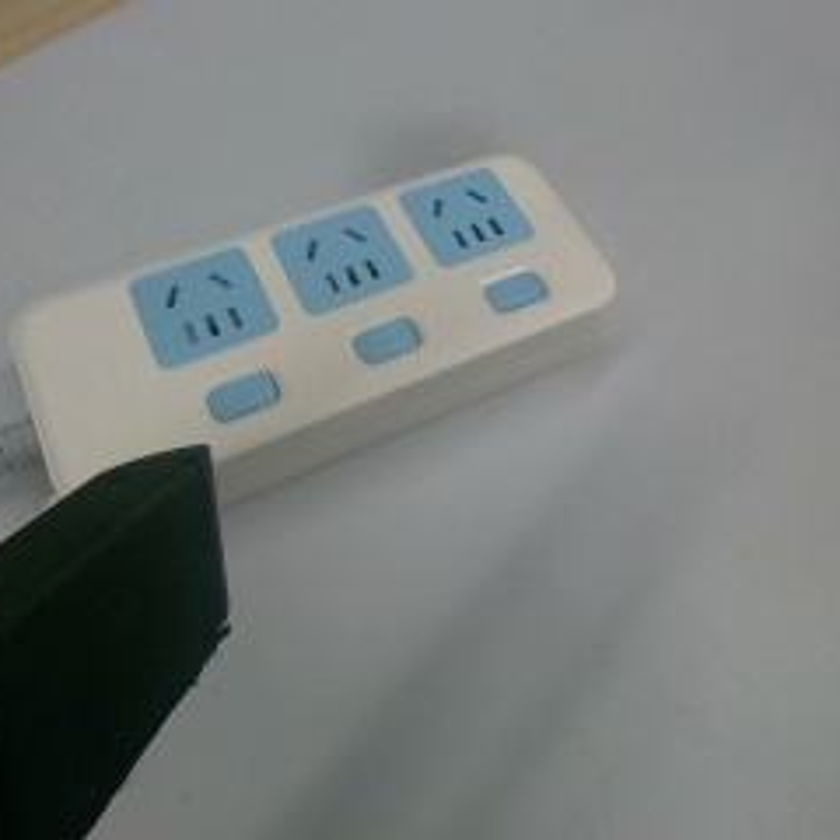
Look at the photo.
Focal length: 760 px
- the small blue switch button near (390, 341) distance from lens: 0.216 metres.
